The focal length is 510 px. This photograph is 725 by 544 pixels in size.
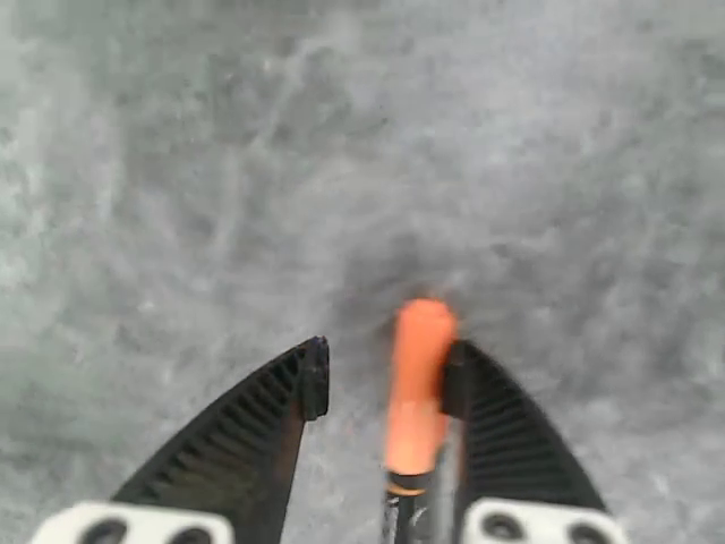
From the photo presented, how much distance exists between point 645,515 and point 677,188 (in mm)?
81

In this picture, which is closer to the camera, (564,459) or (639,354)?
(564,459)

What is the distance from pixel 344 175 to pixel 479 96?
3.5 cm

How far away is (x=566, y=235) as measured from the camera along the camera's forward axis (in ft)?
0.384

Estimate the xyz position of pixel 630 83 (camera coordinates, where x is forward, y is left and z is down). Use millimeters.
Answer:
(110, -55, -41)

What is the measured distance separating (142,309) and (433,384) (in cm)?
7.5

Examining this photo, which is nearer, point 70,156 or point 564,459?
point 564,459

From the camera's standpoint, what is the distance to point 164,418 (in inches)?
5.31

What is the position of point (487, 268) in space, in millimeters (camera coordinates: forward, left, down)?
(120, -27, -1)

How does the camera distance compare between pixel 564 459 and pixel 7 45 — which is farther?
pixel 7 45

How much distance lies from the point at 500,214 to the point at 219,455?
0.253ft

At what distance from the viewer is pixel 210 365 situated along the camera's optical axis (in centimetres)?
13.1

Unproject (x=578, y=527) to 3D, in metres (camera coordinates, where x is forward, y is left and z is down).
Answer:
(0.073, -0.029, 0.036)

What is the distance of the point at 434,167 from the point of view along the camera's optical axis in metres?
0.117

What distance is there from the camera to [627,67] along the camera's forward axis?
109 mm

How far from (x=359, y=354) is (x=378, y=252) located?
0.026 meters

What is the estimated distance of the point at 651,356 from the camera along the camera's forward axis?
121 mm

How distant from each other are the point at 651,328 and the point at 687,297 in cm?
1.0

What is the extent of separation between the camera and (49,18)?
0.382 ft

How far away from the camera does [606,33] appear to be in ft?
0.355

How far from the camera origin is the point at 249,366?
0.130 meters
